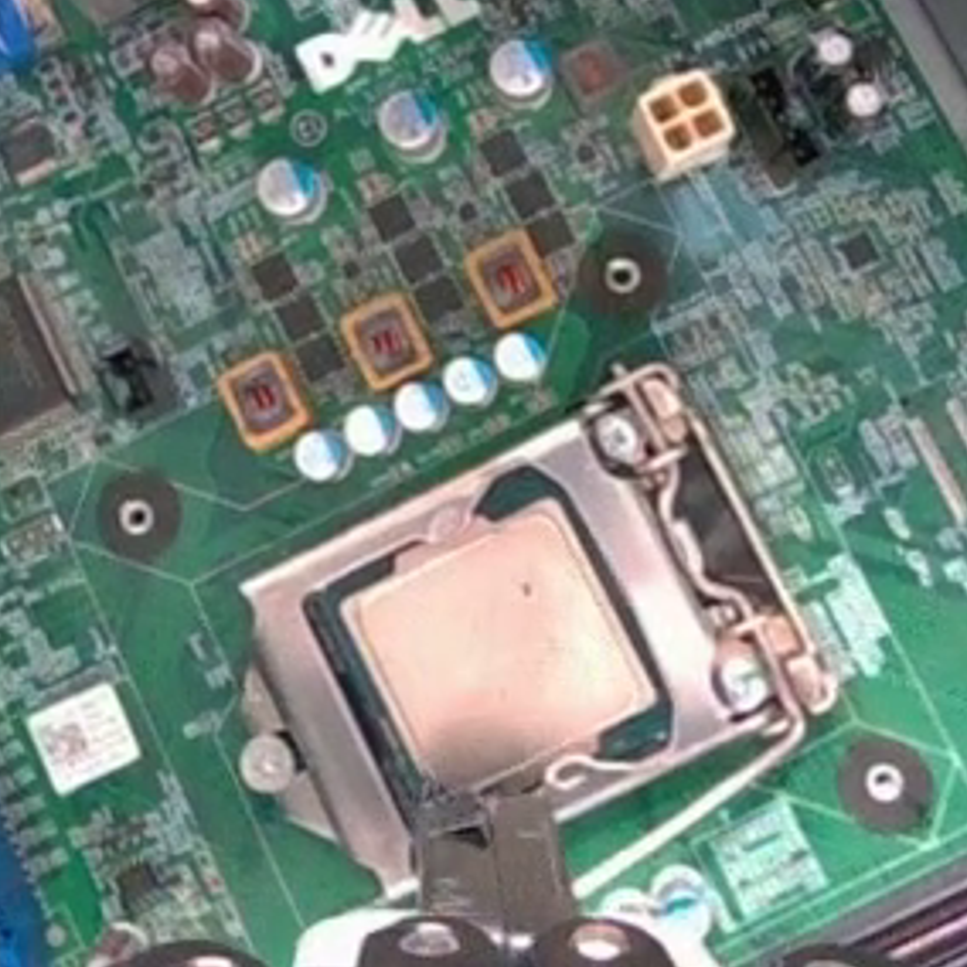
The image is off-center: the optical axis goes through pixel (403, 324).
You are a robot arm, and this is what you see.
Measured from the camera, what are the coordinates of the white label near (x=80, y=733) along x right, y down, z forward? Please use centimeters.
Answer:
-4.5, 5.7, 18.6
